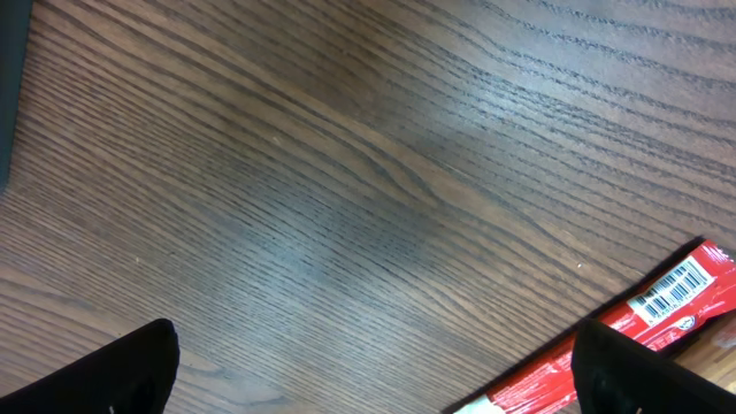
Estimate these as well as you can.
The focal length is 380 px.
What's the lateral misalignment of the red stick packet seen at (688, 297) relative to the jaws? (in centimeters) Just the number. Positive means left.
-14.2

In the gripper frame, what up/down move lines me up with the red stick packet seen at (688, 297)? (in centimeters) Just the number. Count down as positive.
3.5

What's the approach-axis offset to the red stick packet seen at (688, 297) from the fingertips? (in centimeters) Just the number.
5.9

